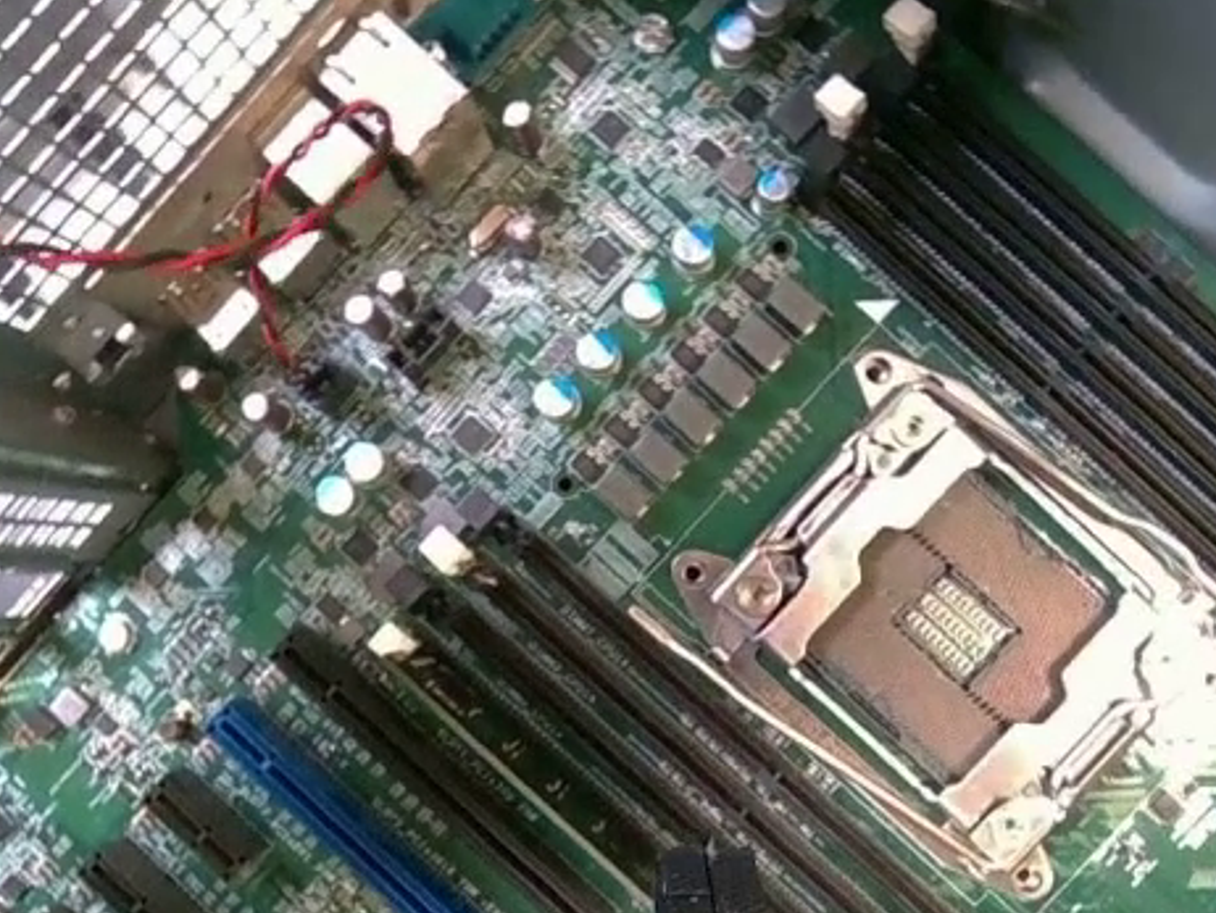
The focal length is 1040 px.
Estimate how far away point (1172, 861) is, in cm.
21.0
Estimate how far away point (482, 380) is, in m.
0.216
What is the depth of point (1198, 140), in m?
0.191
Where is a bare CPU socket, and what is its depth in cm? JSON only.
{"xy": [969, 614], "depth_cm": 21.1}
